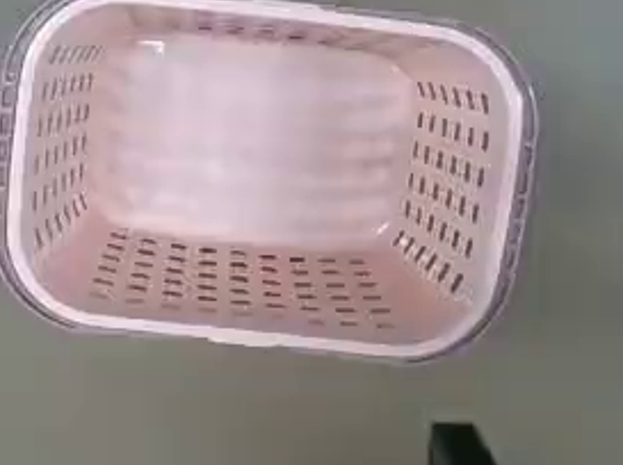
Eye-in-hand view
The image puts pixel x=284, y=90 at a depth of 652 mm.
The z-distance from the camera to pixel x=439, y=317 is 544 mm.
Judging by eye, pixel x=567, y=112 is 690 mm from the camera.
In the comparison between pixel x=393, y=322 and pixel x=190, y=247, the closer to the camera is pixel x=393, y=322.
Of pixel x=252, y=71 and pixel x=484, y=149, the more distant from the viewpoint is pixel x=252, y=71.
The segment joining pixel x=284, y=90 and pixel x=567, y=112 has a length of 218 mm.
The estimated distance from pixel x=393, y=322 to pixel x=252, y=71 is 215 mm.
